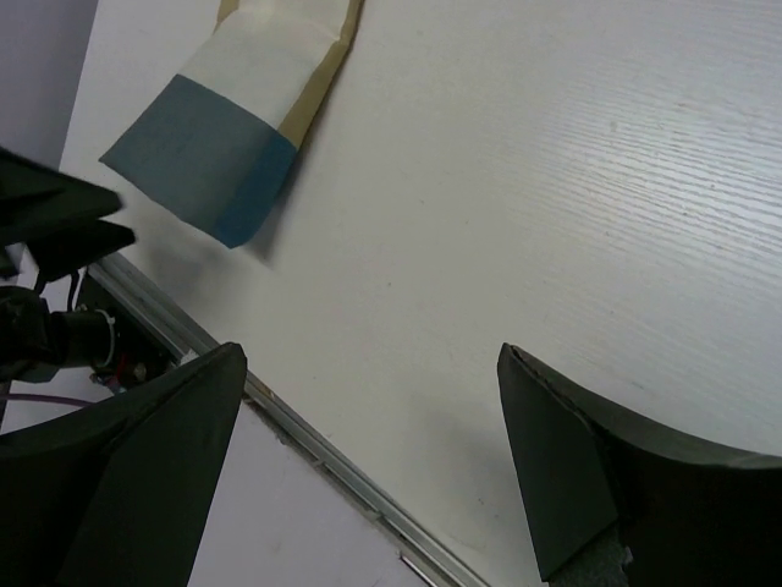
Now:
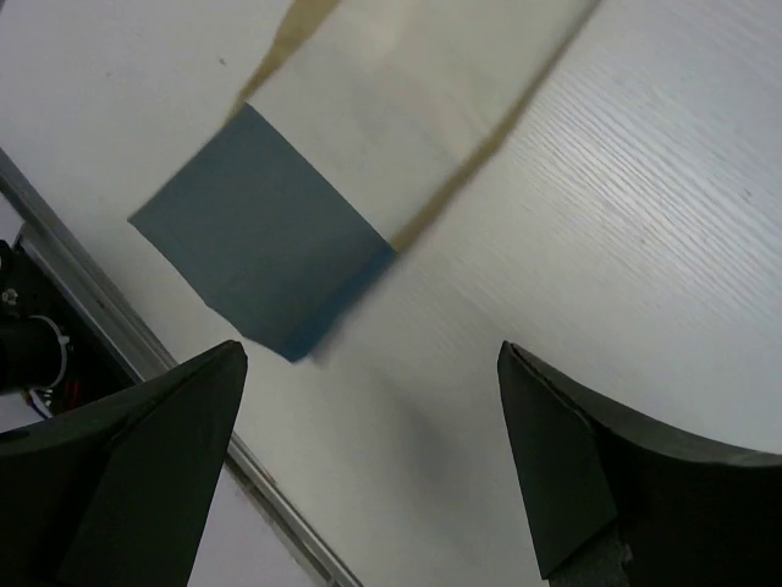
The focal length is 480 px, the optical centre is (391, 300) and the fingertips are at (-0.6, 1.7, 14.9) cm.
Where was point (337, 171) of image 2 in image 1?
[232, 90]
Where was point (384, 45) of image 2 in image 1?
[264, 14]
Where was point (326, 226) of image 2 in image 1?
[231, 131]
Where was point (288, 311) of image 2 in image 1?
[215, 197]
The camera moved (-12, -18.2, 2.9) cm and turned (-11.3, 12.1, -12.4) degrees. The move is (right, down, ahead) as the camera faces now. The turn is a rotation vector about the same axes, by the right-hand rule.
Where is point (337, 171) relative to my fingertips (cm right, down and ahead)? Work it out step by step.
Match in image 1: (232, 90)
Lens distortion: small
With the camera's turn undone = (232, 90) rotated by (11.3, -12.1, 12.4) degrees = (154, -114)
Shift in y = -114 - 171 = -285 px
Pixels from centre = -114 - 300 = -414 px
Depth = (focal length · move down - pixels from centre · move ahead) / shift = (480 · (-18.2) - (-414) · 2.9) / (-285) = (-8736 - (-1200.6)) / (-285) = -7535.4 / (-285) = 26.4 cm
Right of the camera = (x - centre x) · depth / focal length = (337 - 391) · 26.4 / 480 = -3.0 cm
Down from the camera = (y - centre y) · depth / focal length = (171 - 300) · 26.4 / 480 = -7.1 cm
From the fingertips = (right, down, depth) - fingertips = (-3.0, -7.1, 26.4) - (-0.6, 1.7, 14.9) = (-2.4, -8.8, 11.5) cm
Would closing now pinch that exact spot? no
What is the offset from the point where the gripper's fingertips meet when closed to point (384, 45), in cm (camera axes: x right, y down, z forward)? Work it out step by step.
Match in image 1: (264, 14)
Lens distortion: small
With the camera's turn undone = (264, 14) rotated by (11.3, -12.1, 12.4) degrees = (210, -204)
Shift in y = -204 - 45 = -249 px
Pixels from centre = -204 - 300 = -504 px
Depth = (focal length · move down - pixels from centre · move ahead) / shift = (480 · (-18.2) - (-504) · 2.9) / (-249) = (-8736 - (-1461.6)) / (-249) = -7274.4 / (-249) = 29.2 cm
Right of the camera ≈ -0.4 cm
Down from the camera ≈ -15.7 cm
From the fingertips = (right, down, depth) - fingertips = (-0.4, -15.7, 29.2) - (-0.6, 1.7, 14.9) = (0.2, -17.4, 14.3) cm
Would closing now pinch that exact spot? no
